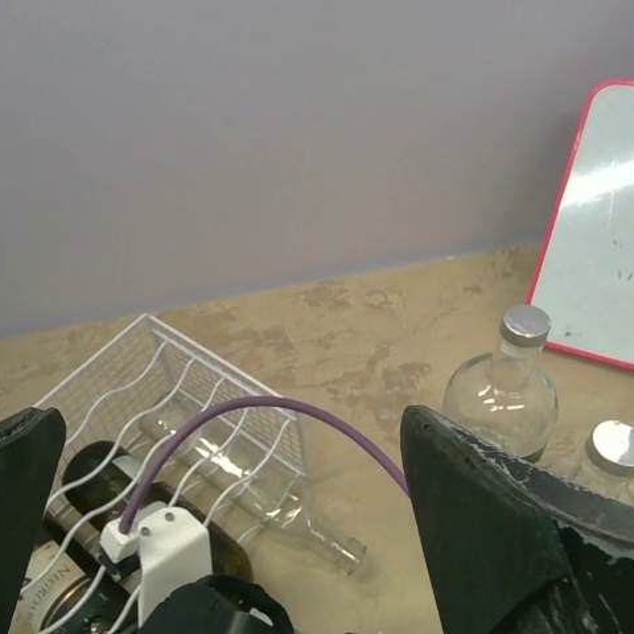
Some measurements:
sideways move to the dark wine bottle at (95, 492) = Left 14.3 cm
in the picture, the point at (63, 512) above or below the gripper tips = Below
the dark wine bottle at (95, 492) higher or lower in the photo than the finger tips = Lower
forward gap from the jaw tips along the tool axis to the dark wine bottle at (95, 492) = 15.8 cm
